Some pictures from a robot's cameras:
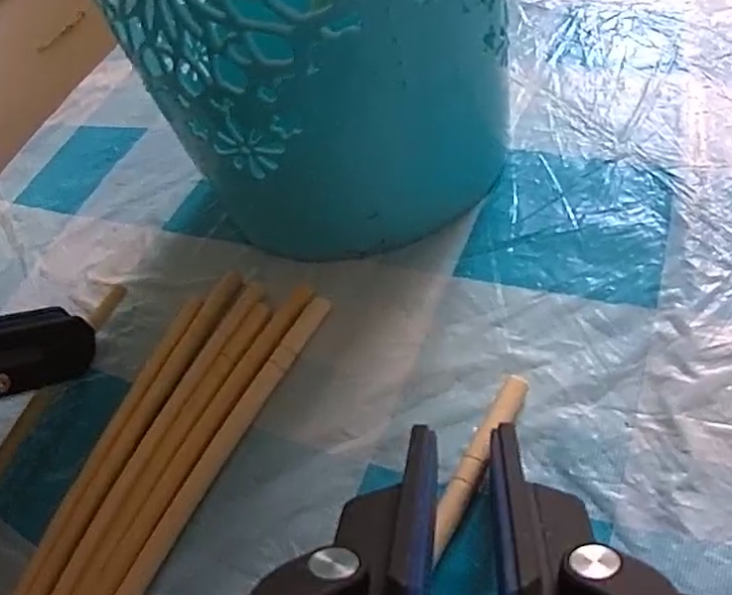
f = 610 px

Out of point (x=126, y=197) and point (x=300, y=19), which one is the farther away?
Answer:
point (x=126, y=197)
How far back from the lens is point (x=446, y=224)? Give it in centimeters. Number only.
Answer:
17.4
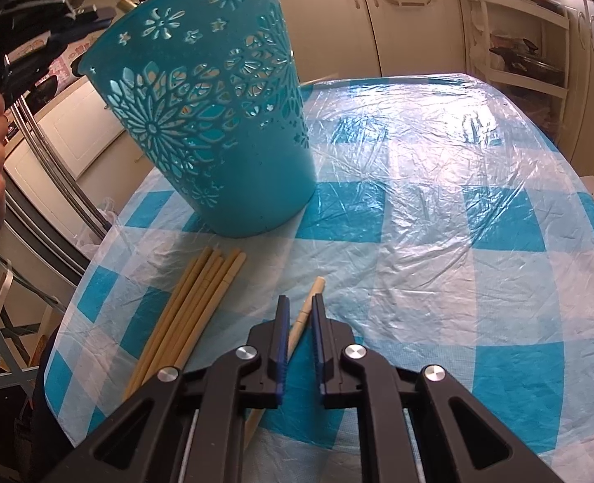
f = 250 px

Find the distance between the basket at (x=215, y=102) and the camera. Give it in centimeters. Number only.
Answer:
10.0
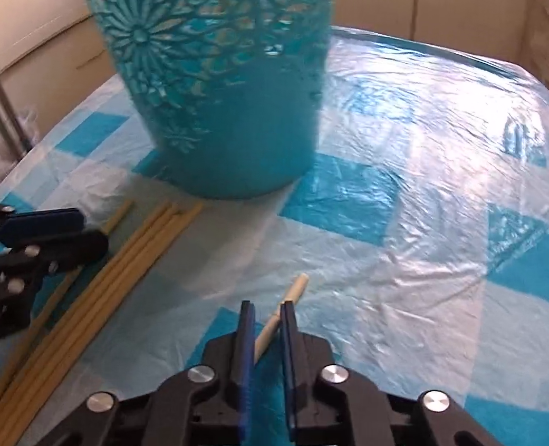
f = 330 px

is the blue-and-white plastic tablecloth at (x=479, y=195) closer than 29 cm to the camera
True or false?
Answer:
true
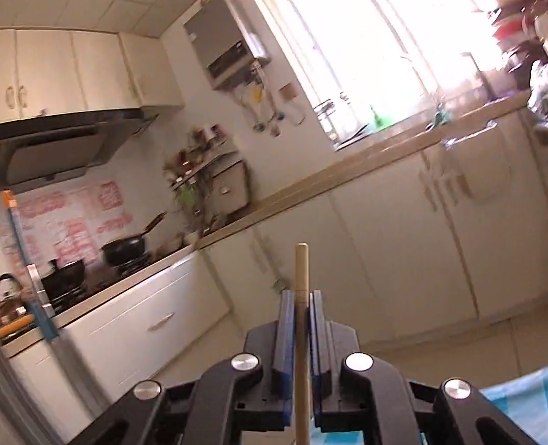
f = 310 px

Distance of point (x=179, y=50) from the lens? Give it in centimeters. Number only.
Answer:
187.9
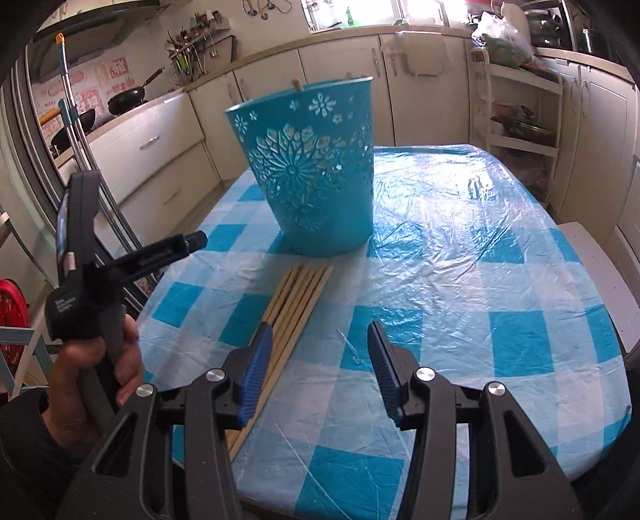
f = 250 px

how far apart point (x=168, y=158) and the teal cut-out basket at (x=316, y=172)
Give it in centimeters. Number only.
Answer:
126.5
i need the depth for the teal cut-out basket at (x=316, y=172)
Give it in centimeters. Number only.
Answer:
17.5
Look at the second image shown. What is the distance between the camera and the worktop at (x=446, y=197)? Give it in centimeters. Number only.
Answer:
14.5
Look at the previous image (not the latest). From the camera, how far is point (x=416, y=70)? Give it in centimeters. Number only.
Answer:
129.8
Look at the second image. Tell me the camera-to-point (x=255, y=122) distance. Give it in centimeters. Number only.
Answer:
11.7
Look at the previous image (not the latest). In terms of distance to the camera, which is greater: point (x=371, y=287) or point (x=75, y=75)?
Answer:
point (x=75, y=75)
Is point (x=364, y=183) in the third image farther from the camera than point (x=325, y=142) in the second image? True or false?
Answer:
false
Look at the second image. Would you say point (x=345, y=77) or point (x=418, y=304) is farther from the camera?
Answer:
point (x=345, y=77)
